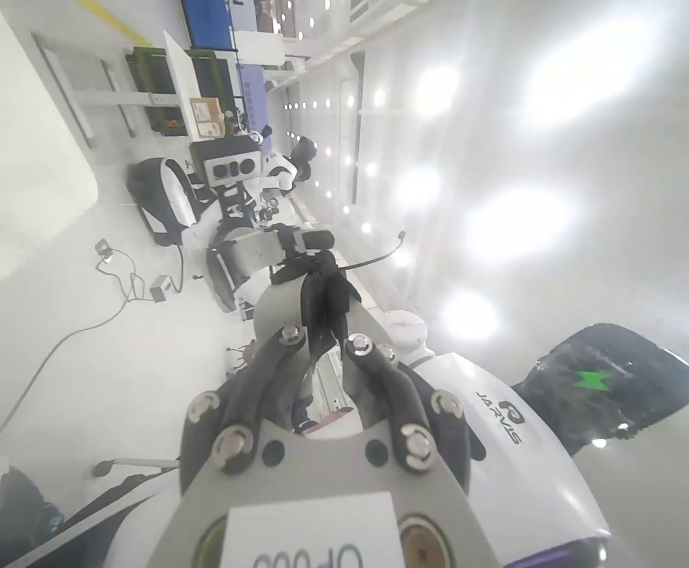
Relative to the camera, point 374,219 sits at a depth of 5.831 m.
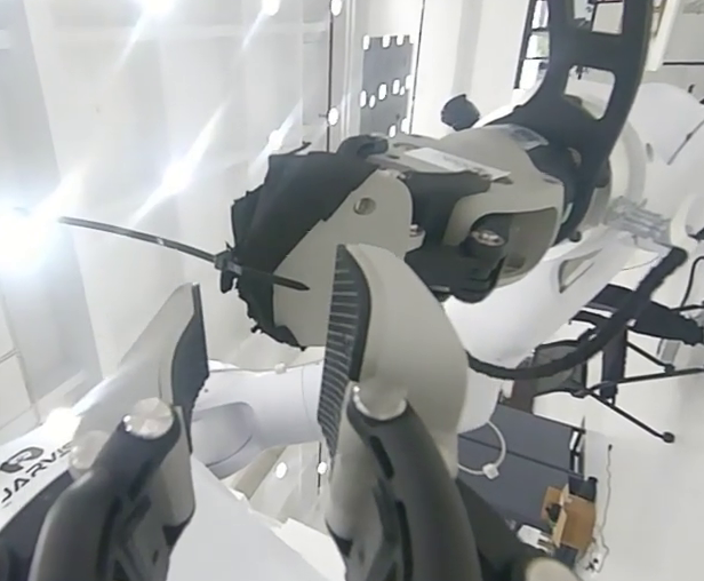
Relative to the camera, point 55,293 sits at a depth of 4.746 m.
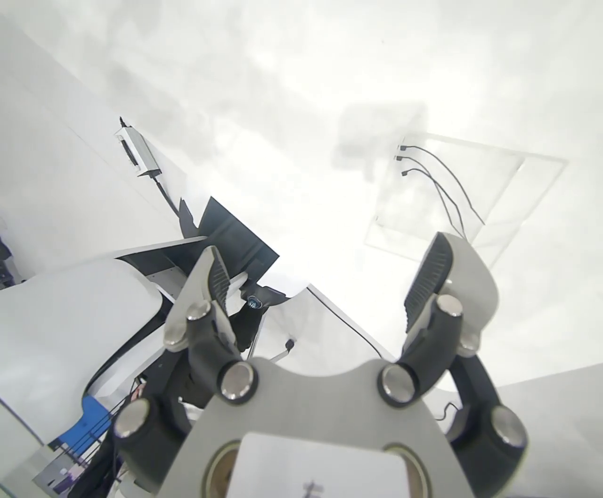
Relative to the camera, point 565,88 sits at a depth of 0.133 m.
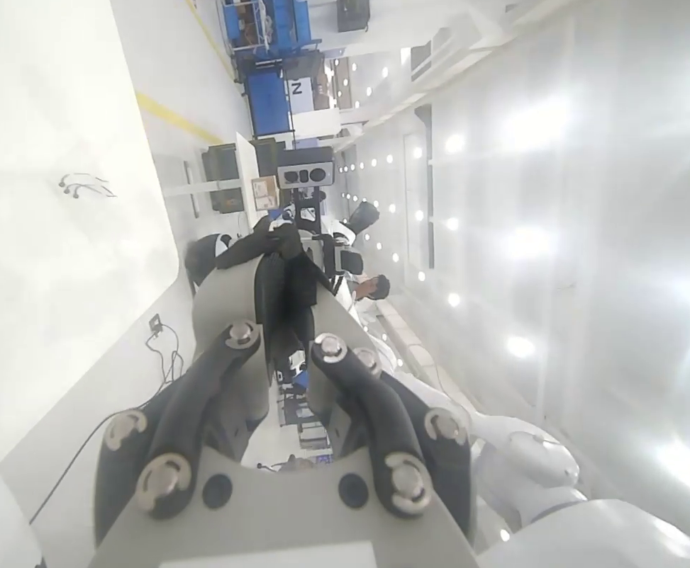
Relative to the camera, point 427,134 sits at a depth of 6.041 m.
